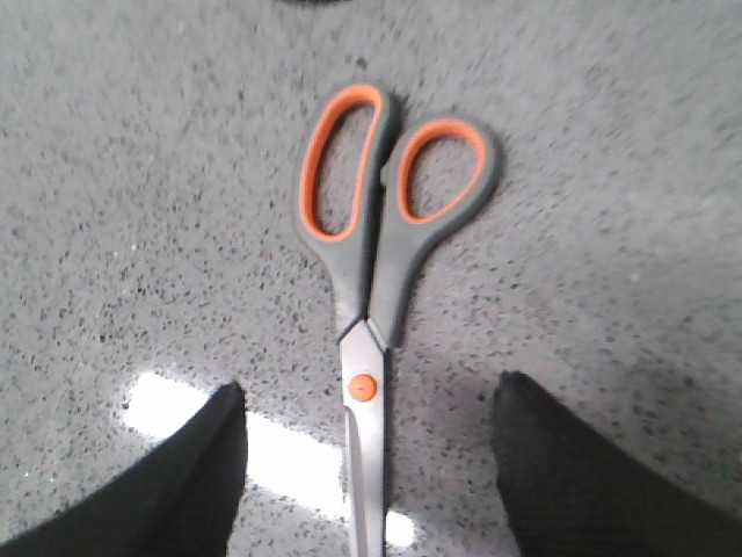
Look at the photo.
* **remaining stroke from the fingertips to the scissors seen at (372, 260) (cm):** 10
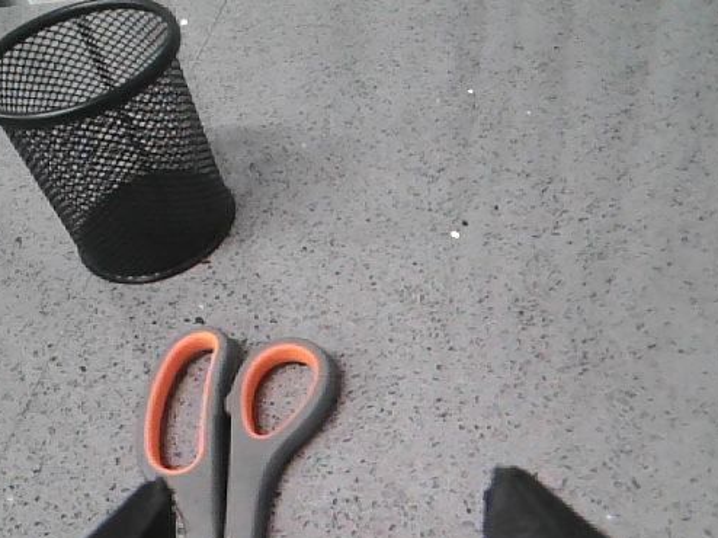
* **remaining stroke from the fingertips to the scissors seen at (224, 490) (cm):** 12
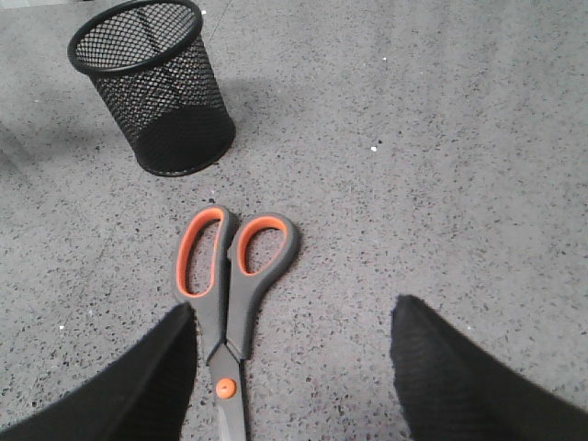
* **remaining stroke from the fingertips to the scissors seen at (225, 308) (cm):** 12
